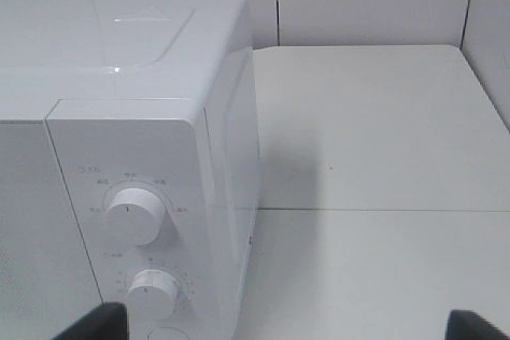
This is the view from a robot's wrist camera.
Find the depth of the round button located at (136, 212). A rough figure will do.
Answer:
around 358 millimetres
For my lab report, what is the width of the round button located at (136, 212)? A rough figure will do.
Answer:
around 36 millimetres
How far is the microwave from me, looking through this camera? A rough figure will do.
Answer:
around 345 millimetres
